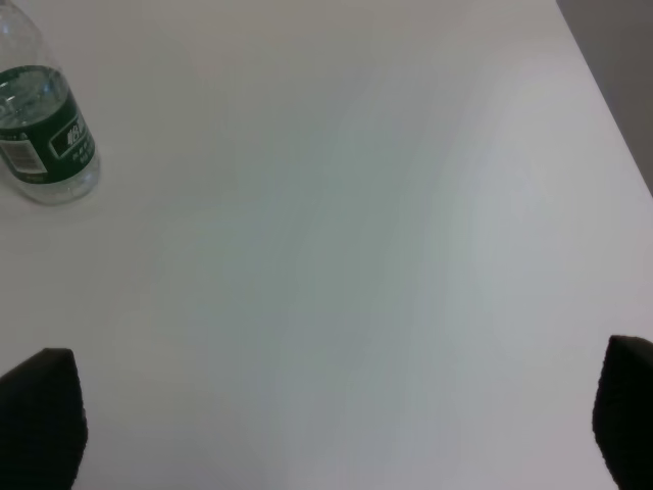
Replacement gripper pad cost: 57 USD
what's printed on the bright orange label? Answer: The label isn't orange, it's green, with some white print and a barcode-like patch on it.
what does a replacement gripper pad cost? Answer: A replacement gripper pad costs 57 USD.
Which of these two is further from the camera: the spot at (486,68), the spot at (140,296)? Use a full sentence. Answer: For the spot at (486,68) versus the spot at (140,296), the deeper object is the spot at (486,68).
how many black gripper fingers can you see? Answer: Two.
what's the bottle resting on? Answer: The bottle is on the white table.
